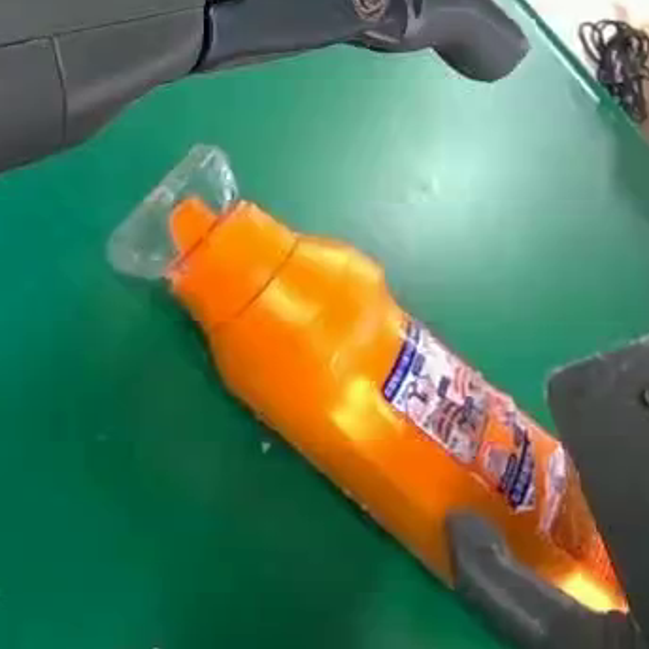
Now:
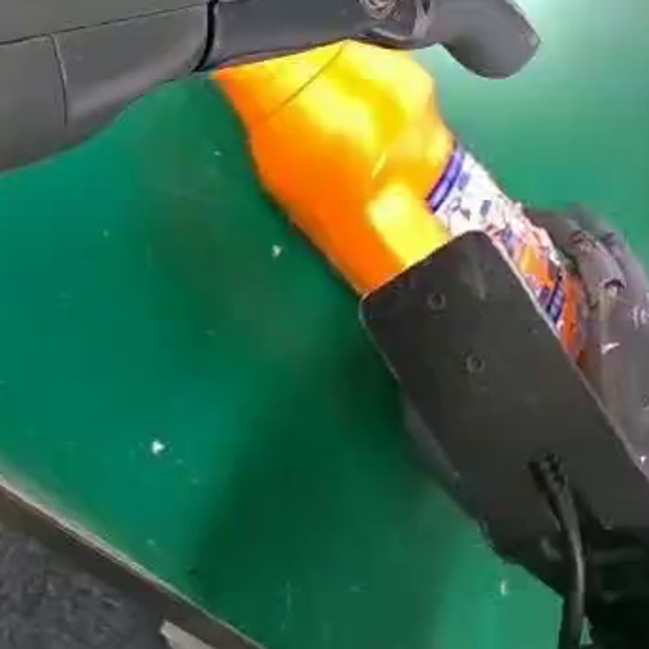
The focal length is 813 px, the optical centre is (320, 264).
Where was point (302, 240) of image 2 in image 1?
[277, 440]
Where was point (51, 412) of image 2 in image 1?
[34, 634]
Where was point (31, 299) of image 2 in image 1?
[14, 515]
